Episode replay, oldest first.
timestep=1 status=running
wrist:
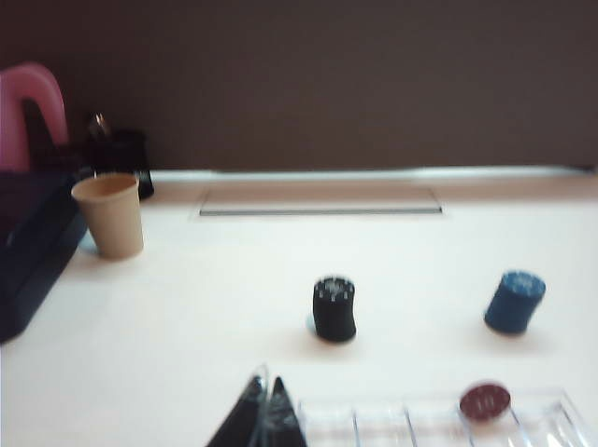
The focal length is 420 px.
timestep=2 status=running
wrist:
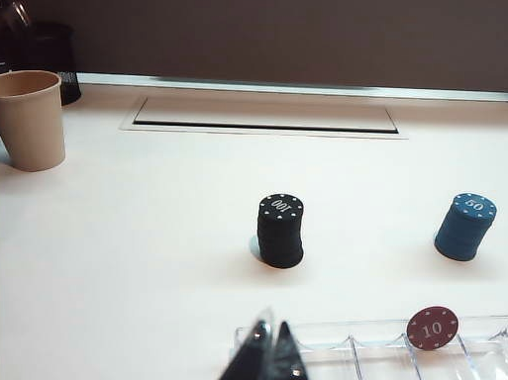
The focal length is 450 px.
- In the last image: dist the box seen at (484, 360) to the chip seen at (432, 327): 0.049 m.
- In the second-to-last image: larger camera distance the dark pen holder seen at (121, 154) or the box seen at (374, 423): The dark pen holder.
